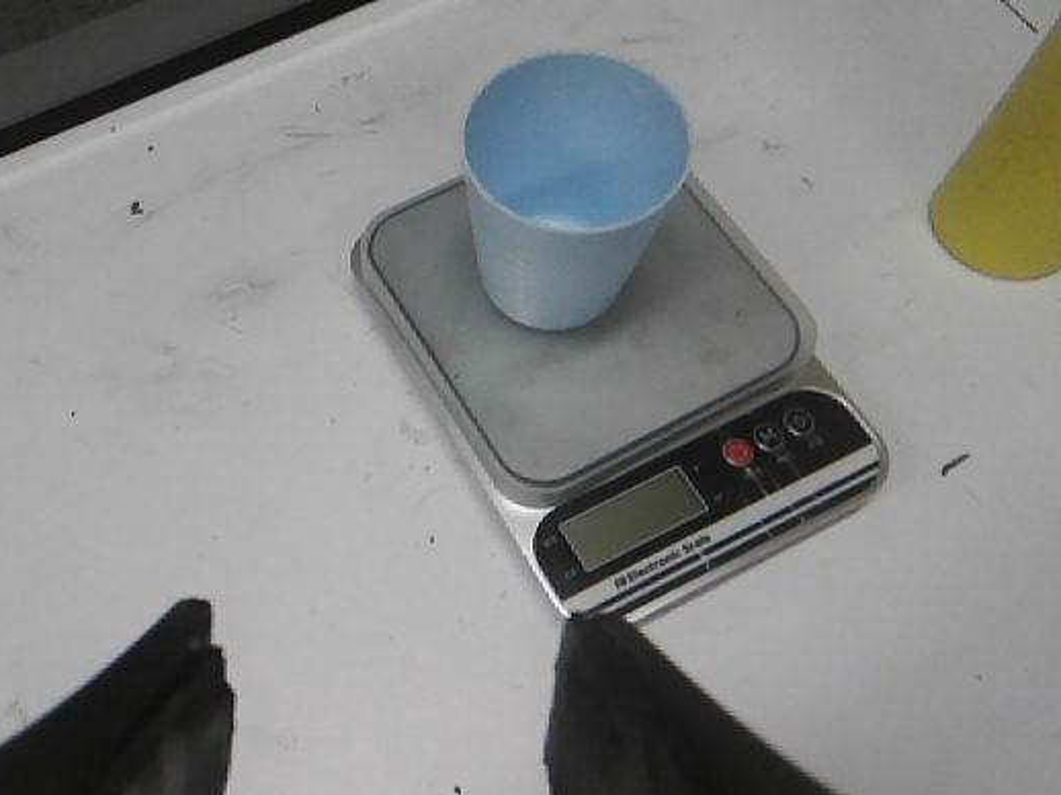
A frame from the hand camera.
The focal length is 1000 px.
The cup at (576, 138) — how wide is it in reality? A rough figure will do. Reply in plain English. About 7 centimeters across.
distance camera the cup at (576, 138)
A rough figure will do. Reply in plain English. It's roughly 37 centimeters from the lens.
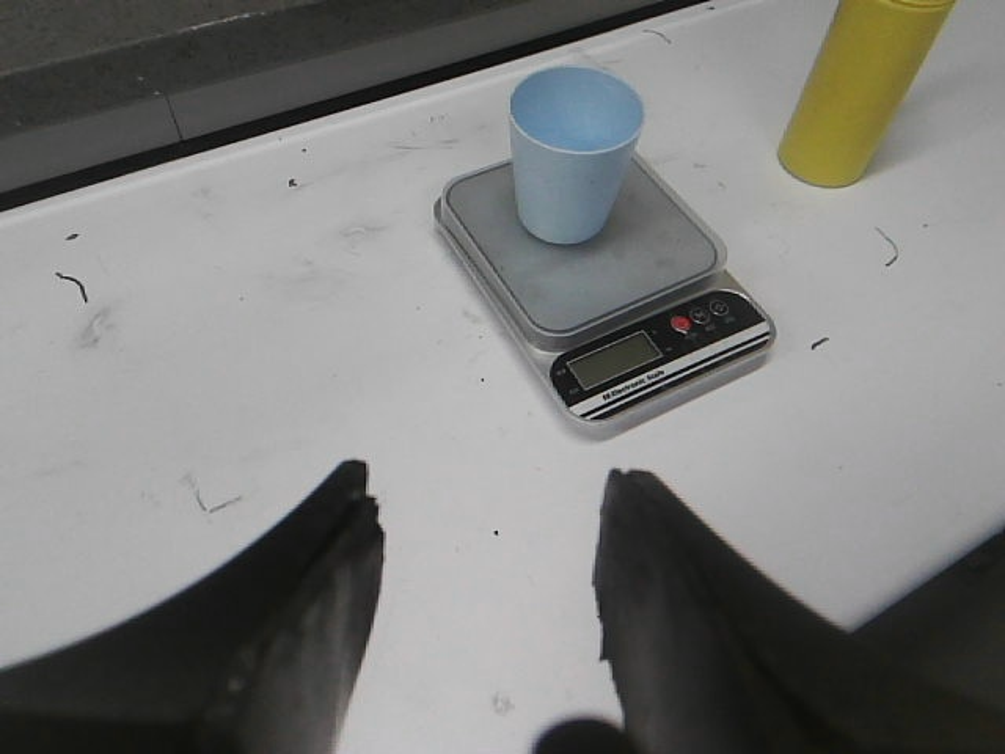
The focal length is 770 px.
distance camera the cup at (573, 117)
A rough figure will do. Reply in plain English. It's roughly 46 centimeters from the lens.
